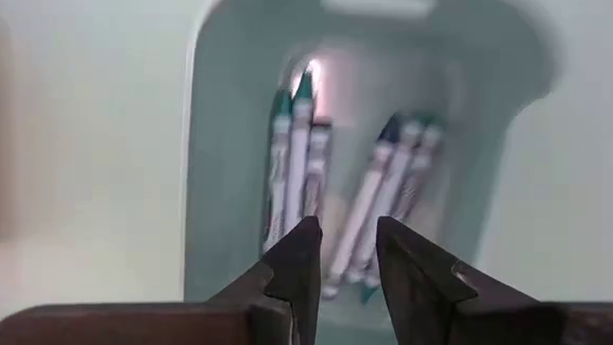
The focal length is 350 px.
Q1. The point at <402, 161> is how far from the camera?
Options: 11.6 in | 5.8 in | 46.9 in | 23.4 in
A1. 5.8 in

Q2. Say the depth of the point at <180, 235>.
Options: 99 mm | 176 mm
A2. 176 mm

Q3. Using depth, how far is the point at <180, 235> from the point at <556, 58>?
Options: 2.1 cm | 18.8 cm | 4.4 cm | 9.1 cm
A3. 18.8 cm

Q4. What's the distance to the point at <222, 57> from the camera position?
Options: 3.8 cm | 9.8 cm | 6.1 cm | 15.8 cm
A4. 15.8 cm

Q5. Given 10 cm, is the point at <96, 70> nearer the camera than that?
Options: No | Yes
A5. No

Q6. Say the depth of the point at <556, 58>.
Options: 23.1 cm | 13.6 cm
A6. 13.6 cm

